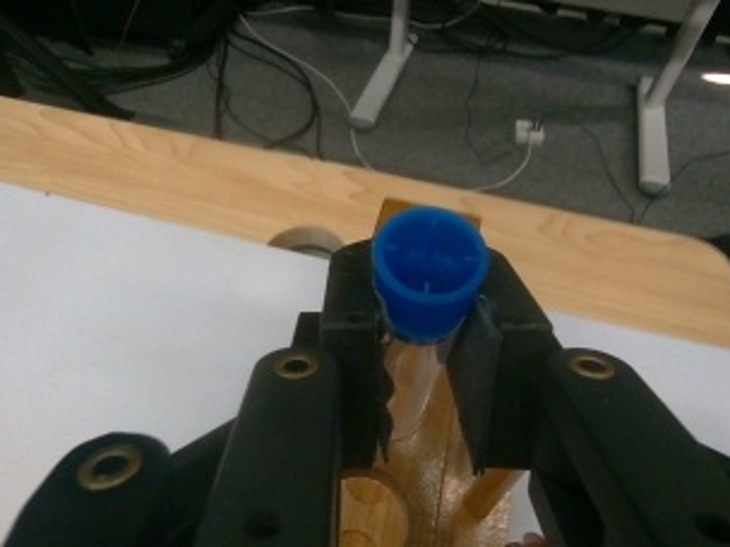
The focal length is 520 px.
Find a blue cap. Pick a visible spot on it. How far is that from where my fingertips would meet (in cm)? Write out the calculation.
Where the fingertips would meet: pixel (402, 288), depth ≈ 11.2 cm
Blue cap: pixel (431, 255), depth ≈ 8.6 cm
Forward = object depth - fingertip depth = 8.6 - 11.2 = -2.6 cm
Right of the fingertips ≈ 0.3 cm
Down from the fingertips ≈ -0.7 cm
Distance = √(forward² + right² + down²) = √((-2.6)² + 0.3² + (-0.7)²) = 2.7 cm
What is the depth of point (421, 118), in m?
1.429
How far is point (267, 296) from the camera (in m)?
0.261
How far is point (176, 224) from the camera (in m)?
0.290
